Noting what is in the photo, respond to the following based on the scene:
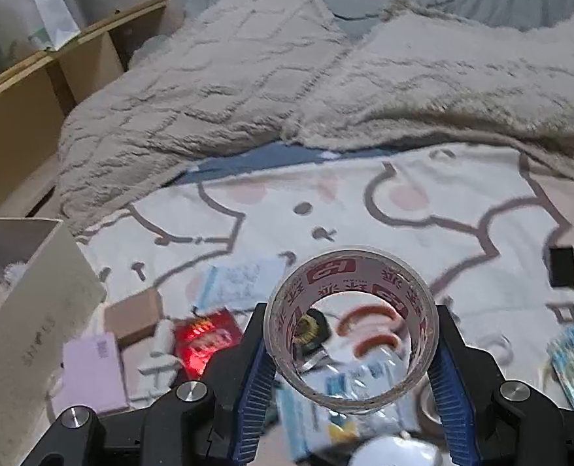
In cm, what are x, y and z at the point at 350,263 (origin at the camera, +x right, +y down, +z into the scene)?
(1.7, 0.8, 11.1)

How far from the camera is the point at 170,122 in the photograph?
679 millimetres

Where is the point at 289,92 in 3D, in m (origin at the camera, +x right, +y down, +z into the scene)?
(0.001, -0.248, 0.689)

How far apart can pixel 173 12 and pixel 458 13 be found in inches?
39.04

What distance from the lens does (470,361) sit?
0.083m

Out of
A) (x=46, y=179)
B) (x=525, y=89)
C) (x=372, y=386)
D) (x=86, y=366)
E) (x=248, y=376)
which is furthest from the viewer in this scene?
(x=46, y=179)

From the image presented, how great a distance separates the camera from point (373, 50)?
63.0cm

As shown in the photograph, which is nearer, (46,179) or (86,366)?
(86,366)

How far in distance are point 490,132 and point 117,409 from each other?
19.24 inches

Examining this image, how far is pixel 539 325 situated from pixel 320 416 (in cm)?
17.5

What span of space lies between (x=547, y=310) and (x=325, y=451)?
0.198 m

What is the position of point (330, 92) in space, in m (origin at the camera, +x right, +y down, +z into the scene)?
(0.063, -0.217, 0.596)

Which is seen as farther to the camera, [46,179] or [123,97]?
[46,179]

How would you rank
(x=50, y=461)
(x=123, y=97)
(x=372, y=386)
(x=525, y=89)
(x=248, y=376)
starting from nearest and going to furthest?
(x=50, y=461)
(x=248, y=376)
(x=372, y=386)
(x=525, y=89)
(x=123, y=97)

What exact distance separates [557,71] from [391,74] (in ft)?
0.786

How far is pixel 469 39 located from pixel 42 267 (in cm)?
67.5

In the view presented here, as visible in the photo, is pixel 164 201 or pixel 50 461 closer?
pixel 50 461

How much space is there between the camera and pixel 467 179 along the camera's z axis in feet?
1.325

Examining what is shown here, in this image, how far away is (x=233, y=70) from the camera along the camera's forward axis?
710 mm

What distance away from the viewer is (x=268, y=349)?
97mm

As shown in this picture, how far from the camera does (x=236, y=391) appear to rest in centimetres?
8.1

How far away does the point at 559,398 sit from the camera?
0.671ft

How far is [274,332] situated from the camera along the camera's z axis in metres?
0.100
